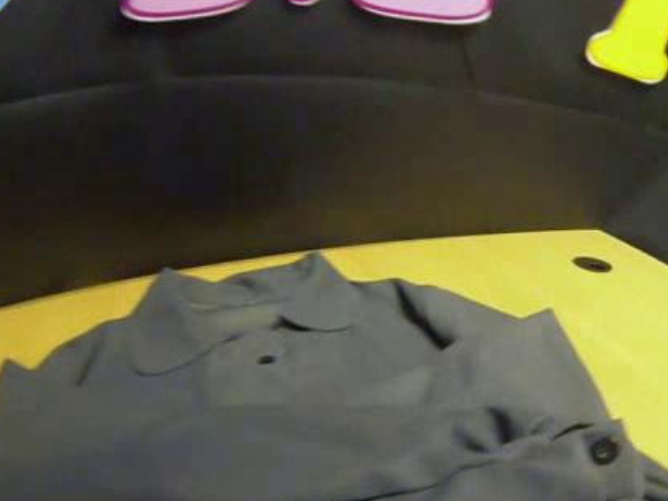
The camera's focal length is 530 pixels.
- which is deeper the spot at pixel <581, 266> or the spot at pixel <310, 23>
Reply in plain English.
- Checking the spot at pixel <581, 266> against the spot at pixel <310, 23>, the farther from the camera turns out to be the spot at pixel <581, 266>.
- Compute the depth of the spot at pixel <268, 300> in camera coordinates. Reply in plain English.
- From the lens, the spot at pixel <268, 300> is about 51.4 cm away.
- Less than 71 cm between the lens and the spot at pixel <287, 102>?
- Yes
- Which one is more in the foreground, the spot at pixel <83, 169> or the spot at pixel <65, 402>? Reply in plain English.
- Depth-wise, of the spot at pixel <83, 169> and the spot at pixel <65, 402>, the nearer is the spot at pixel <65, 402>.
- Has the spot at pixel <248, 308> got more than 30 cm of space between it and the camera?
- Yes
